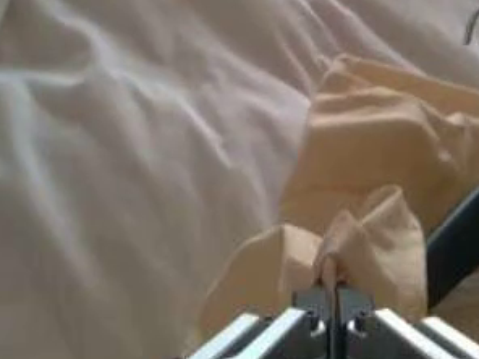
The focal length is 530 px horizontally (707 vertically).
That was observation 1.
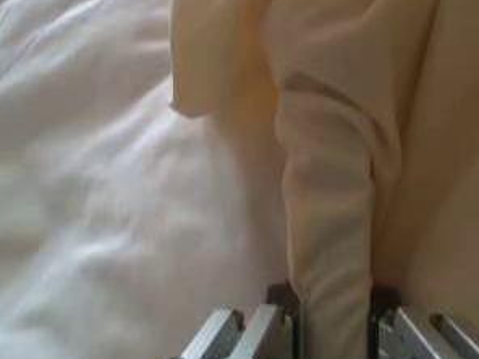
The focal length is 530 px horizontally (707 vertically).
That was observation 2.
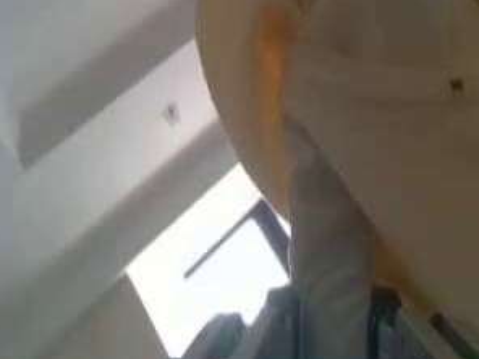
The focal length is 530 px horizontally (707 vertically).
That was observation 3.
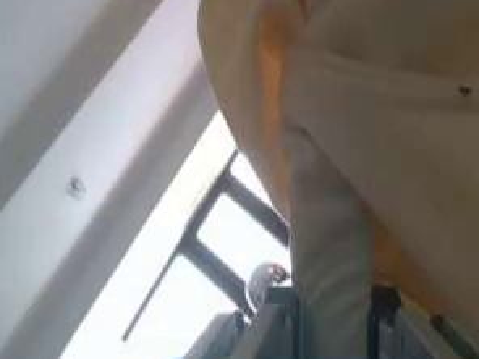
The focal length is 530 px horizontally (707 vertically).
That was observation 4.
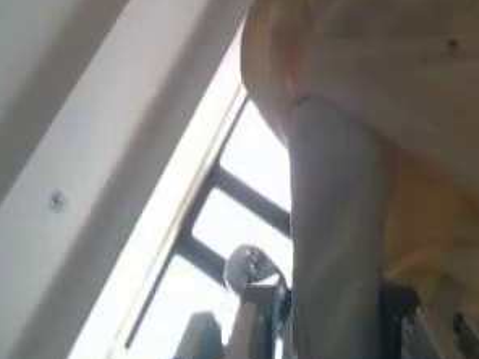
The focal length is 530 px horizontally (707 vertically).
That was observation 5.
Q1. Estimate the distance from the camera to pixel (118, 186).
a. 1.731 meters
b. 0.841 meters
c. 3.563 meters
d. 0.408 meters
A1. c

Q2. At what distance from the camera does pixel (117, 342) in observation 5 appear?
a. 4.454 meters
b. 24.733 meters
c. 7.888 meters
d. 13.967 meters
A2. a

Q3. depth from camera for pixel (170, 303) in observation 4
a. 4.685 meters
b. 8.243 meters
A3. a

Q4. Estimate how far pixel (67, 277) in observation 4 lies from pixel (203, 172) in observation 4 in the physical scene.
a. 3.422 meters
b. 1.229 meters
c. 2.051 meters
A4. b

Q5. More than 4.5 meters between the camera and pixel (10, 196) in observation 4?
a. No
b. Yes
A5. a

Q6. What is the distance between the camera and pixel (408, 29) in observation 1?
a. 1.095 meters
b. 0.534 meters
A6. b

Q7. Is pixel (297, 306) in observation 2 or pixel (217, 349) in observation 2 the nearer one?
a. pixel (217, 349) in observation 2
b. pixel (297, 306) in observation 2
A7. a

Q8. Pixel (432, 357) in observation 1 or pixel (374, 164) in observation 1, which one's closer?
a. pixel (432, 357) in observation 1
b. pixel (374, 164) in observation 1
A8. a

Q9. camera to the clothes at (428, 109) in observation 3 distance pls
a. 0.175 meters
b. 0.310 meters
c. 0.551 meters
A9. a

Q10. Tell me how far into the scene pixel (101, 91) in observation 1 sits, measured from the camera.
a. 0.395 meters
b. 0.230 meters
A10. a

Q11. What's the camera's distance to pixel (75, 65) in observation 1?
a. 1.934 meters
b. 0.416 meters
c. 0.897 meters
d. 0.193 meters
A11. b

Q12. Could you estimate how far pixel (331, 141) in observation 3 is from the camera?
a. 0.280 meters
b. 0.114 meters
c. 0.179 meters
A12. c

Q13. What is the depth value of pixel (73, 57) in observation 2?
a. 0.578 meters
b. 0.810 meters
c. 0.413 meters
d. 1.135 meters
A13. c

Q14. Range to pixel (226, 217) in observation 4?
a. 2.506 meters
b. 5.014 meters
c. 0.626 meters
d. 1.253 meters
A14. b

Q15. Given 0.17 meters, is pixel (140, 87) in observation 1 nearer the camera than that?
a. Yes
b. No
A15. b

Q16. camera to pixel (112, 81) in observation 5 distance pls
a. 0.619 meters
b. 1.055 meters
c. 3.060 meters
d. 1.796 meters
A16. c

